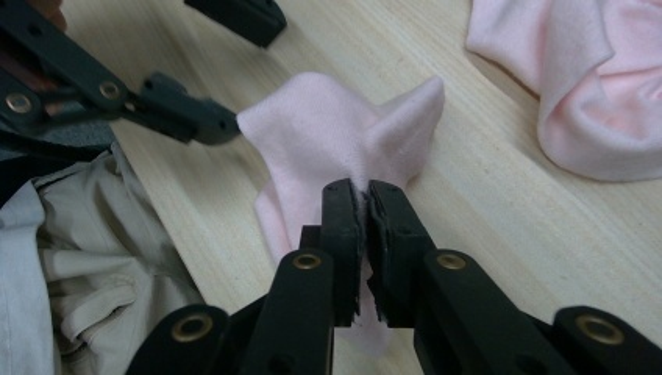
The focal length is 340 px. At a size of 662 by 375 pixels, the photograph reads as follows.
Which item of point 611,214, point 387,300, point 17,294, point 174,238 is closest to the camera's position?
point 387,300

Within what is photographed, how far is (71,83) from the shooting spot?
102 mm

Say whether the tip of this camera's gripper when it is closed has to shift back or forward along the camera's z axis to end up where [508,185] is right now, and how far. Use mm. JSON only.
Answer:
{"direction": "forward", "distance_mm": 18}

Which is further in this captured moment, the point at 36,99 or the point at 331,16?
the point at 331,16

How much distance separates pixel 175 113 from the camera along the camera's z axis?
0.392ft

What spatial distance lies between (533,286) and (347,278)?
8.3 centimetres

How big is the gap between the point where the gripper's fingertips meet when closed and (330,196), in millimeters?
27

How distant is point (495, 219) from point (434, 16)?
9.7 centimetres

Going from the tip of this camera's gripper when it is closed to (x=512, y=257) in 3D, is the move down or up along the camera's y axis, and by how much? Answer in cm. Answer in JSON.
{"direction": "down", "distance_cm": 1.9}

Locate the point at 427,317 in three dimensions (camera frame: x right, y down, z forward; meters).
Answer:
(0.019, 0.026, 0.068)

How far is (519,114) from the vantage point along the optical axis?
0.138m

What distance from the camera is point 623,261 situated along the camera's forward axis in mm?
117

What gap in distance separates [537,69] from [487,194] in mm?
51

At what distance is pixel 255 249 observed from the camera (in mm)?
141

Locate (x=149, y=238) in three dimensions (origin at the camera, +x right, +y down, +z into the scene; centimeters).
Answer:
(-11.8, 3.3, 22.0)

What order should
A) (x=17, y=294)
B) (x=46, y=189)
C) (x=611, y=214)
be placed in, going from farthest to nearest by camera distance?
(x=46, y=189) → (x=17, y=294) → (x=611, y=214)

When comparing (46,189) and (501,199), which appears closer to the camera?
(501,199)

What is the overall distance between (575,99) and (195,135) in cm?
13.6

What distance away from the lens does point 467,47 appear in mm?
148

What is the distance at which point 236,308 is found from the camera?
0.444 ft

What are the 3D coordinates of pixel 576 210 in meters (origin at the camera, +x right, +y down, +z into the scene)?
(0.091, 0.008, 0.124)

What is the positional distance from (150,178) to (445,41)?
0.150m

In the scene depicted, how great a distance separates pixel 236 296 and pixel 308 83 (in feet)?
0.296

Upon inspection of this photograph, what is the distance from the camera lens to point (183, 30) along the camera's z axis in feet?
0.596

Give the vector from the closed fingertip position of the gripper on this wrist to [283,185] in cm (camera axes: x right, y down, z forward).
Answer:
(-2.3, -0.7, -0.9)

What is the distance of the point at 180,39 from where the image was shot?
0.591 ft
